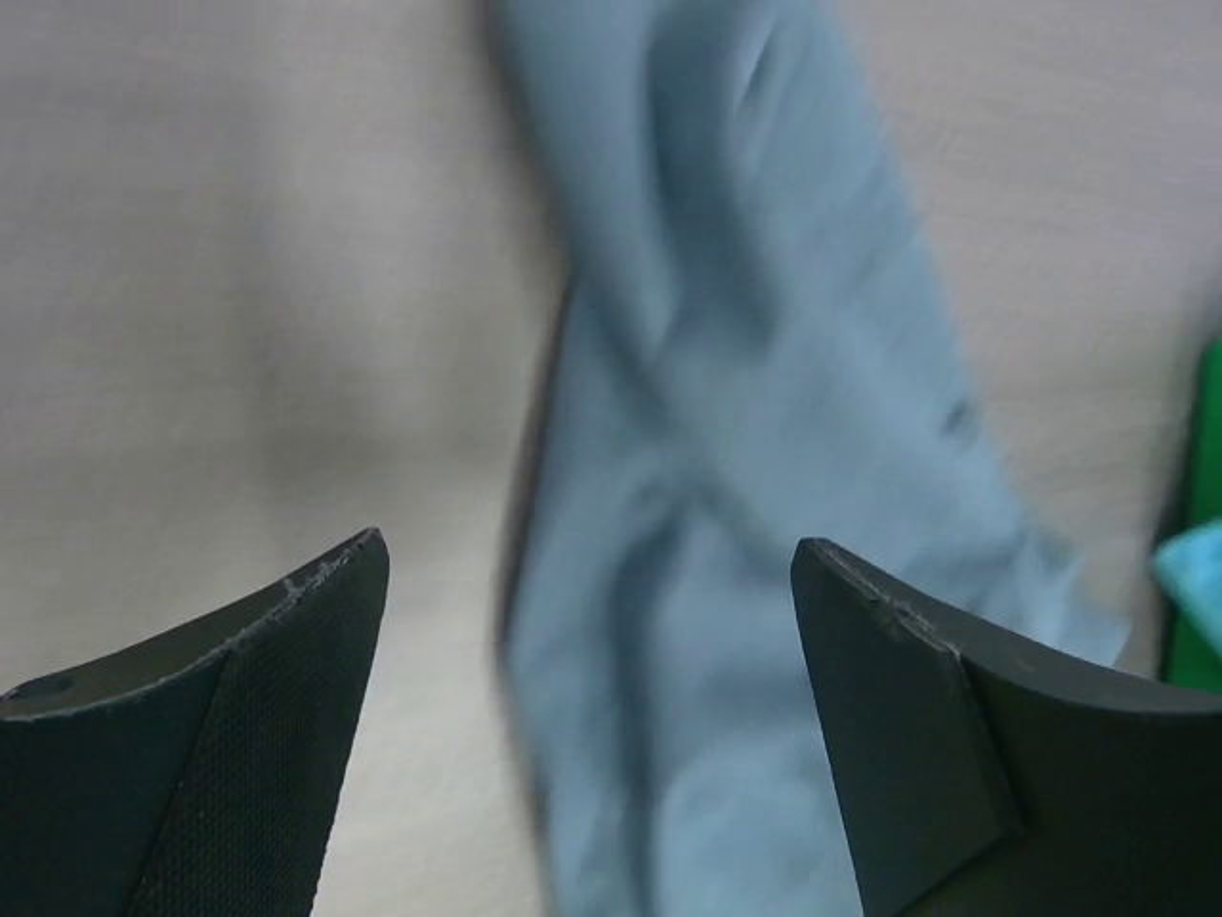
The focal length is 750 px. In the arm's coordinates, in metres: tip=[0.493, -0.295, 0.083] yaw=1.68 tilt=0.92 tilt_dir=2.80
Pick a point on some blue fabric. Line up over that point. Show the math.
Blue fabric: pixel (760, 386)
Where the gripper would land: (484, 516)
Error right in the image ≈ 0.093 m
Error up in the image ≈ 0.035 m
Image right, in the arm's axes = (cos(yaw), sin(yaw)) = (cos(1.68), sin(1.68)) = (-0.109, 0.994)
Image up, in the arm's axes = (-sin(yaw), cos(yaw)) = (-0.994, -0.109)
Move = error right * image right + error up * image up = 0.093 * (-0.109, 0.994) + 0.035 * (-0.994, -0.109) = (-0.045, 0.089) m
Target = tip + move = (0.493, -0.295) + (-0.045, 0.089) = (0.448, -0.206) m
Length of the move = sqrt((-0.045)^2 + 0.089^2) = 0.100 m
Already lined up (within 0.02 m)? 0.100 >= 0.02, so no
